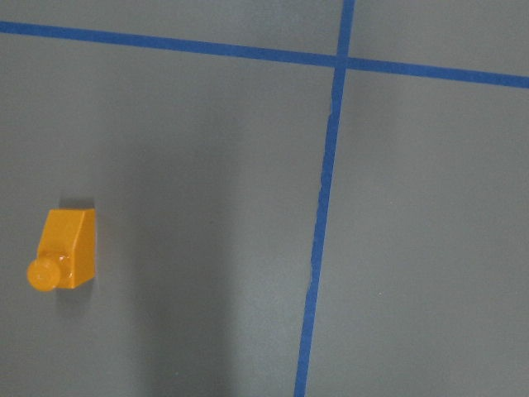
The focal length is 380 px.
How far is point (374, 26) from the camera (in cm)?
33.4
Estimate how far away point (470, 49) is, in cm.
33.4
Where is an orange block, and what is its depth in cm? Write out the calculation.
Pixel: (64, 262)
Endpoints: (61, 209), (61, 287)
Span in pixels = 287 − 209 = 78 px
True span ≈ 6.6 cm
Distance = focal length × true span ÷ span in pixels = 380 × 6.6 ÷ 78 = 32.2 cm
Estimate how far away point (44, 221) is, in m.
0.35
